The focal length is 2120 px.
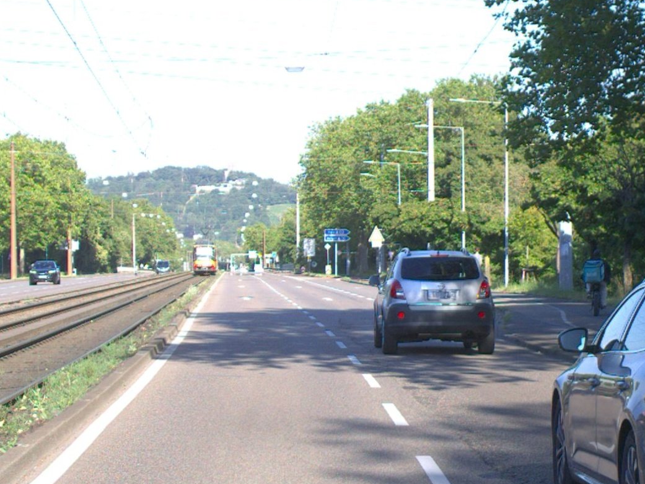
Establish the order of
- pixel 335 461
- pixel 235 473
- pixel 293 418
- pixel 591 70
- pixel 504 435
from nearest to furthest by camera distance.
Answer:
pixel 235 473, pixel 335 461, pixel 504 435, pixel 293 418, pixel 591 70

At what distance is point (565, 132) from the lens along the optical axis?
42.0m

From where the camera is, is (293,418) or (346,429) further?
(293,418)

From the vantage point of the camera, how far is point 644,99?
45332 millimetres

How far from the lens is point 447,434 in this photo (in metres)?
19.0

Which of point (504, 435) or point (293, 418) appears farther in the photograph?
point (293, 418)

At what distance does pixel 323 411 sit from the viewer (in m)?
22.1

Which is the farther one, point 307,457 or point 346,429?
point 346,429

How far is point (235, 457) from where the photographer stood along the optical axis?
16.7 m

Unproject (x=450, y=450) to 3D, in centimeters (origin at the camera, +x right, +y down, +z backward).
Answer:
(106, 172, -1759)

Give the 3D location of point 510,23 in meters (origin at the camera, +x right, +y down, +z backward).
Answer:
(3.87, -4.44, -43.62)

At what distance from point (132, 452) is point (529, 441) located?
3599 mm

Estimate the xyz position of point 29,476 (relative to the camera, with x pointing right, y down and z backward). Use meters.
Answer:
(-1.93, 1.53, -13.91)

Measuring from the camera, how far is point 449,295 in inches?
1313

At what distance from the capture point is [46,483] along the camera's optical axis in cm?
1469

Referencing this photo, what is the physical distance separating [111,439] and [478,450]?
3.21m

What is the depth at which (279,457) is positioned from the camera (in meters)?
16.7

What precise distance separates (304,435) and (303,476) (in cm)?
347

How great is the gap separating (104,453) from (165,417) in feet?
12.8

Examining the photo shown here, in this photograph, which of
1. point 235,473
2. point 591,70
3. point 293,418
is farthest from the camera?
point 591,70

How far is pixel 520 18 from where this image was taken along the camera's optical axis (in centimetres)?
4352

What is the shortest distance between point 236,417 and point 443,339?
1278 cm

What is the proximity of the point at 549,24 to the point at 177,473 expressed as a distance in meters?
29.1
